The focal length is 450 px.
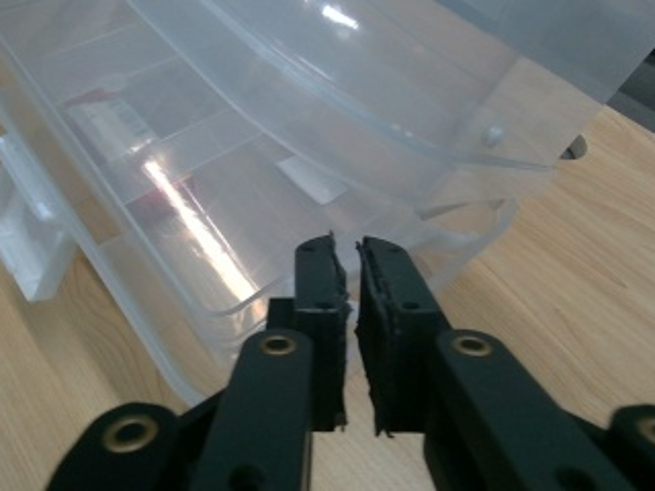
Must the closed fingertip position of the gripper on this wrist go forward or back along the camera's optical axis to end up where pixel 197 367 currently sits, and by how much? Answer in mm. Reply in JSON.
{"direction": "forward", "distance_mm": 147}

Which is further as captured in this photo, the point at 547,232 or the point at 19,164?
the point at 547,232

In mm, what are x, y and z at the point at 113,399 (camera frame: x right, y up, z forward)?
(-120, -87, 244)

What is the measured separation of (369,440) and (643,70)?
5.766ft

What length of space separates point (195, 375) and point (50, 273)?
0.098 metres

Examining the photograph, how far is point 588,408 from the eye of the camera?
0.276m

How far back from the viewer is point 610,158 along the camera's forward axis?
400mm

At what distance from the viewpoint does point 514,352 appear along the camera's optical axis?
0.290m

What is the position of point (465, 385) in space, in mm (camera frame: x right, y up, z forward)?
(20, -20, 65)

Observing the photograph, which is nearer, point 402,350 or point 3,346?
point 402,350

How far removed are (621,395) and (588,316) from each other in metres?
0.054

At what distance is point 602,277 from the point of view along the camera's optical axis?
0.331 m

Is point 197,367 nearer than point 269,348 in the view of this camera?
No

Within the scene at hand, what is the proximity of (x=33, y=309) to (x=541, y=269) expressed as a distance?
1.125ft

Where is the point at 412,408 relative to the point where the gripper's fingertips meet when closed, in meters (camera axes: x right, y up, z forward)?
(0.011, -0.023, -0.032)

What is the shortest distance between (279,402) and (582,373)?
0.288m

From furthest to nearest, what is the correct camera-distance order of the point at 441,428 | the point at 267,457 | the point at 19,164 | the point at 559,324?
1. the point at 559,324
2. the point at 19,164
3. the point at 441,428
4. the point at 267,457

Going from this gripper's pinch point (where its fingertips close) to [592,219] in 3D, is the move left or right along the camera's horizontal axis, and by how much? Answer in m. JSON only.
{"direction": "right", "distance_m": 0.206}

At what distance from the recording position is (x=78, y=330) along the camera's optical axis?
0.861 ft

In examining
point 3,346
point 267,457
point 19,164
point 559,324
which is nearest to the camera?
point 267,457

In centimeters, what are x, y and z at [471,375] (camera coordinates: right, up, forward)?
(2.1, -1.9, 6.7)

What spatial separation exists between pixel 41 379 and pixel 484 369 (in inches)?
10.34

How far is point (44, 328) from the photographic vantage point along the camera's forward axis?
261 millimetres

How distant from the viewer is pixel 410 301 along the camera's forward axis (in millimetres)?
85

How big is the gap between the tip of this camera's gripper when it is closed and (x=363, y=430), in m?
0.172

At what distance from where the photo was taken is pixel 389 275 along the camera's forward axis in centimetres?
9.6

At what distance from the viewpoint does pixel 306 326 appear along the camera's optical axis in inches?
3.27
